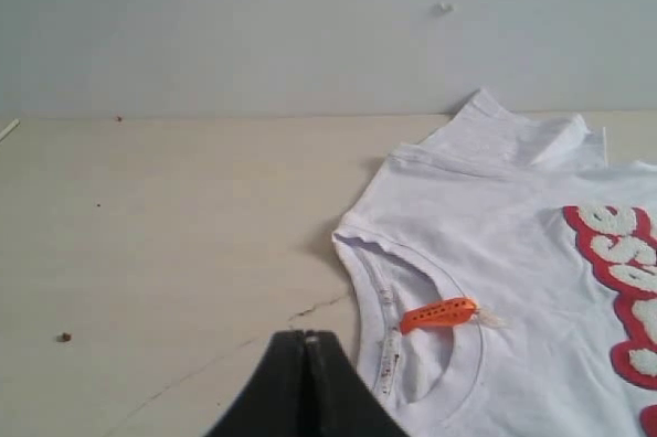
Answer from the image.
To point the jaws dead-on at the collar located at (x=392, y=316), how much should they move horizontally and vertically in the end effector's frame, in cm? 6.1 cm to the right, 11.8 cm down.
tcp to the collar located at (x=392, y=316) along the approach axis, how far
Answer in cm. 22.9 cm.
